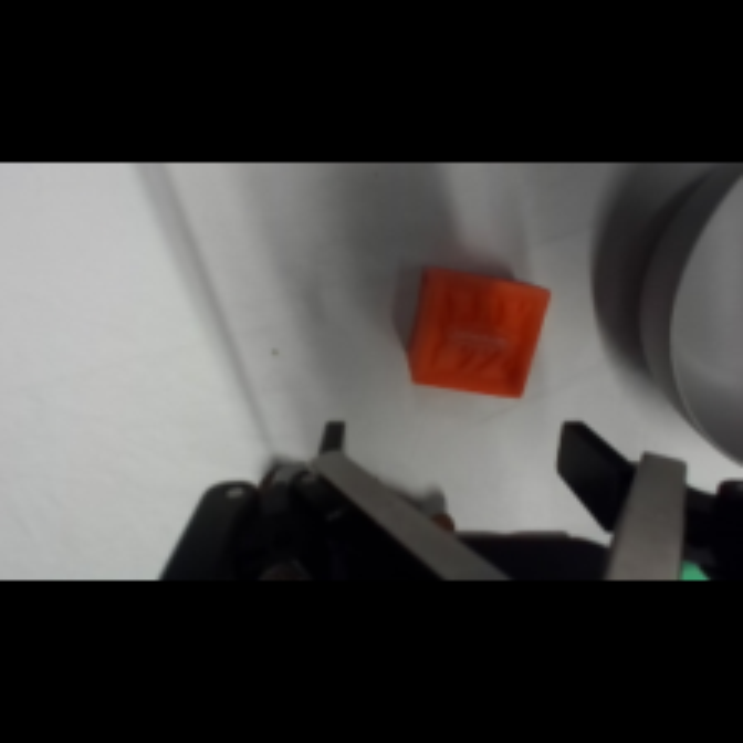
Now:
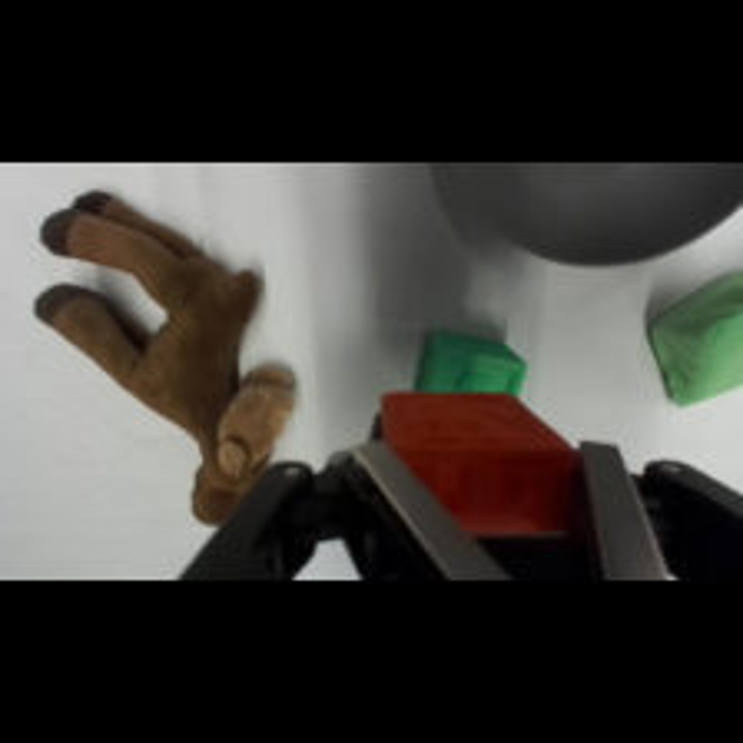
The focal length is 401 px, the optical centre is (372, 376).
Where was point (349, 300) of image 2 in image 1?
[536, 503]
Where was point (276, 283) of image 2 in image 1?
[458, 503]
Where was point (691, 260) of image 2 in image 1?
out of view
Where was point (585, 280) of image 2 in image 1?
out of view
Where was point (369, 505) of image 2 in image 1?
on the gripper
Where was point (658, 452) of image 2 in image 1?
out of view
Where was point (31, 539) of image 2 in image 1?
out of view
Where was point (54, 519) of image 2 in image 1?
out of view
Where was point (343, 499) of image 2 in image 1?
on the gripper
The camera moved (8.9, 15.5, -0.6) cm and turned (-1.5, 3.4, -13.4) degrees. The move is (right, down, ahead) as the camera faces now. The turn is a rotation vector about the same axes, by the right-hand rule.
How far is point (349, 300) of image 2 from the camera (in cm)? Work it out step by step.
Same point in image 1: (536, 503)
Lens distortion: small
Without the rotation = (536, 503) rotated by (1.5, -3.4, 13.4) degrees = (476, 520)
Shift in y = 520 - 300 = 220 px
Pixels from centre = 520 - 376 = 144 px
Depth = (focal length · move down - pixels from centre · move ahead) / shift = (401 · 15.5 - 144 · (-0.6)) / 220 = (6215.5 - (-86.4)) / 220 = 6301.9 / 220 = 28.6 cm
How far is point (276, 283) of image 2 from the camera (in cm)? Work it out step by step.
Same point in image 1: (458, 503)
Lens distortion: small
Without the rotation = (458, 503) rotated by (1.5, -3.4, 13.4) degrees = (403, 504)
Shift in y = 504 - 283 = 221 px
Pixels from centre = 504 - 376 = 128 px
Depth = (focal length · move down - pixels from centre · move ahead) / shift = (401 · 15.5 - 128 · (-0.6)) / 221 = (6215.5 - (-76.8)) / 221 = 6292.3 / 221 = 28.5 cm
